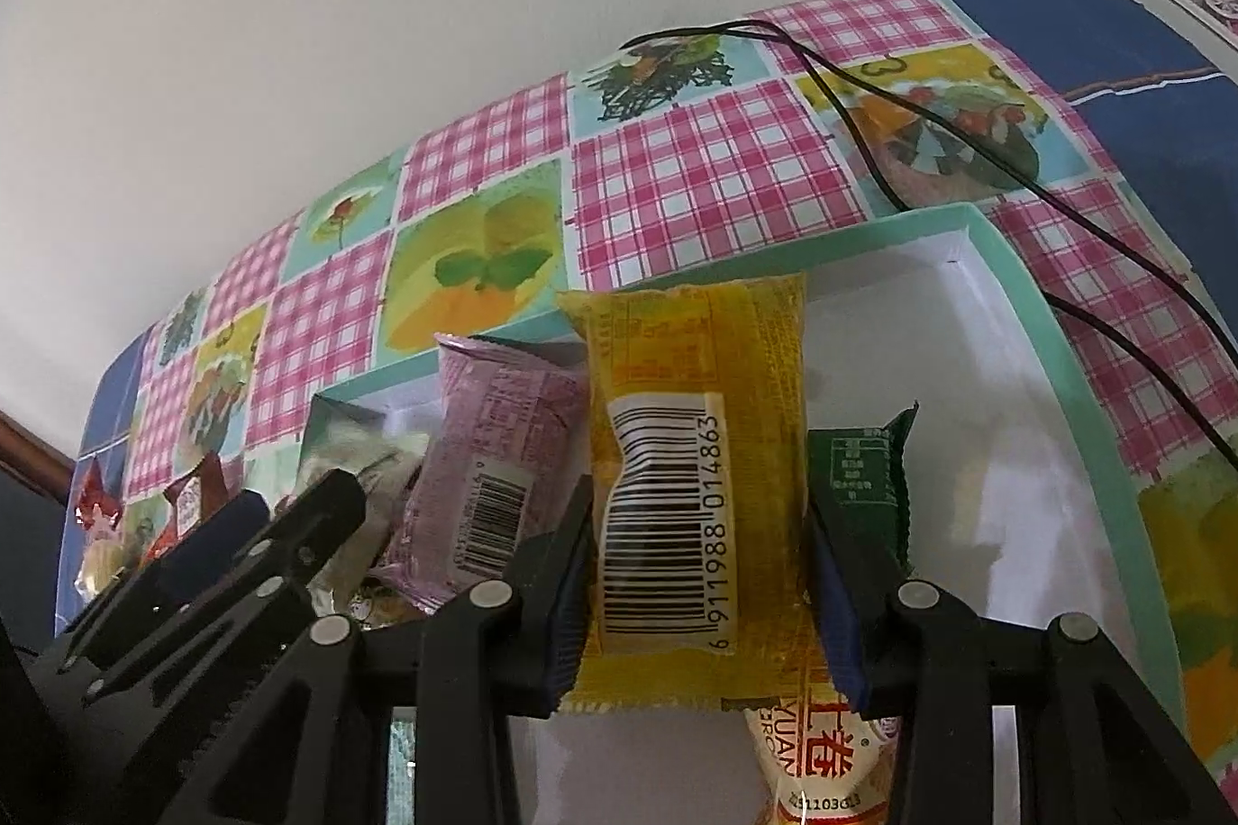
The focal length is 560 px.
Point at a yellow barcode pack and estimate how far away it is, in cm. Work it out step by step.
Position in the image: (697, 402)
Endpoints: (596, 493), (805, 490)
Size in pixels = √((805 - 596)² + (493 - 490)²) = 209 px
Physical size ≈ 4.0 cm
Depth = focal length · physical size / size in pixels = 560 · 4.0 / 209 = 10.7 cm
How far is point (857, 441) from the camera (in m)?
0.14
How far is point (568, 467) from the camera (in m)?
0.18
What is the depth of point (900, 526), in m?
0.14
